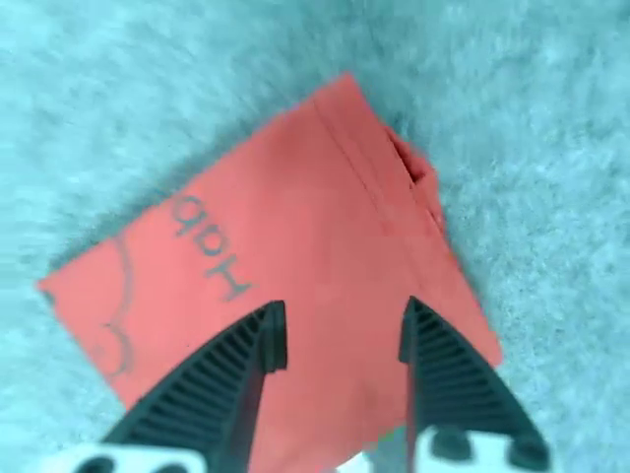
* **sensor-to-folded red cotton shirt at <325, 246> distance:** 18.8 centimetres.
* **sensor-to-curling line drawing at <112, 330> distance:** 19.7 centimetres.
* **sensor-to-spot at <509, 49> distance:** 17.6 centimetres.
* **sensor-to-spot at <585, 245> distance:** 19.3 centimetres.
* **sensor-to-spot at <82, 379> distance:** 20.7 centimetres.
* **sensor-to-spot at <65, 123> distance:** 18.7 centimetres.
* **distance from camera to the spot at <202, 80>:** 18.1 centimetres.
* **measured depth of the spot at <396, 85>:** 18.0 centimetres.
